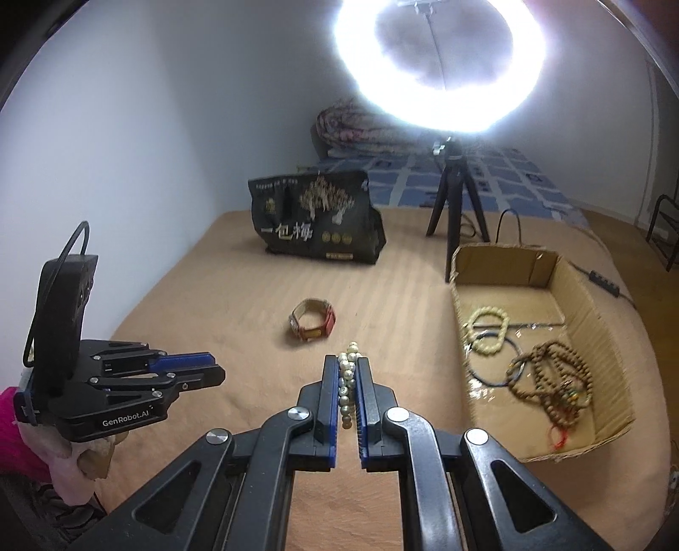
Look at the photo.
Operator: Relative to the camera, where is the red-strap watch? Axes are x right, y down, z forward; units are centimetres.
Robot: (-4.3, 1.4, 35.3)
